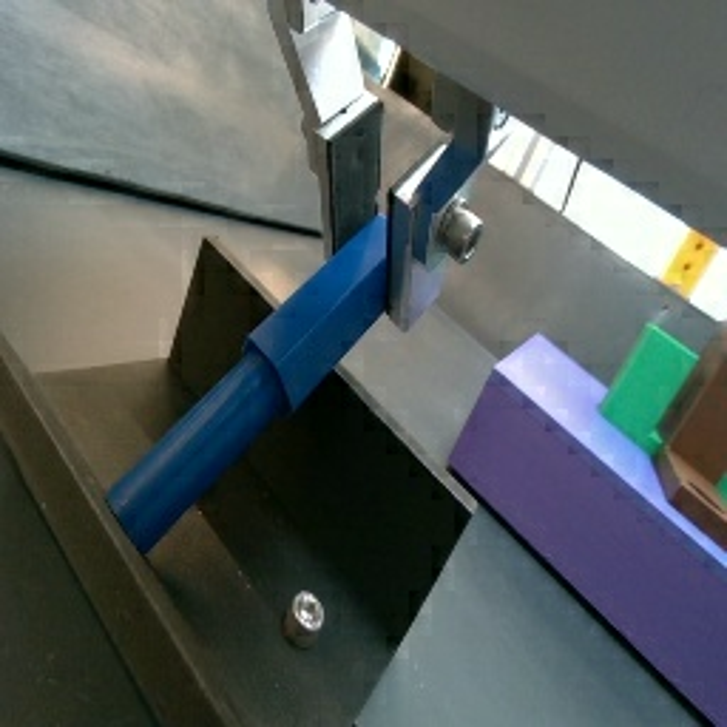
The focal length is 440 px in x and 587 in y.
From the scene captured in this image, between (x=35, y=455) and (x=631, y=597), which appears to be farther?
(x=631, y=597)

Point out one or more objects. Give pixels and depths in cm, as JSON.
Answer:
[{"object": "fixture", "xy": [313, 540], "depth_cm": 14.7}]

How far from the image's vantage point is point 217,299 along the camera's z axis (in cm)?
16.3

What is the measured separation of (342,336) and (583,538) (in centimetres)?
16.6

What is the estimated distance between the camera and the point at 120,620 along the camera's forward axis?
6.9 cm

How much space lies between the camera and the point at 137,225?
271 millimetres

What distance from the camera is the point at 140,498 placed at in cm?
10.5

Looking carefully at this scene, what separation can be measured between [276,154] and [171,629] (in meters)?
0.42

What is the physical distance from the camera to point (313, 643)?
0.395 feet

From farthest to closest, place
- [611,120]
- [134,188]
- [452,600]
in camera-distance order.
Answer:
[134,188]
[452,600]
[611,120]

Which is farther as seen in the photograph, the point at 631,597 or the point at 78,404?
the point at 631,597

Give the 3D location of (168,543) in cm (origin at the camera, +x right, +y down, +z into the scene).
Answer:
(-5.0, 3.7, 11.9)

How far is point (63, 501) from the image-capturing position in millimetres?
77

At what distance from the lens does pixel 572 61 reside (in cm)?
6.2

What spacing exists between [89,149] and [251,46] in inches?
8.76

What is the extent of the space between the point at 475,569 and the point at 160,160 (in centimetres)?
28.9

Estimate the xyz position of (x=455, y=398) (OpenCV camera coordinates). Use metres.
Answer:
(0.080, 0.021, 0.352)

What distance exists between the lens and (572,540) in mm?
225
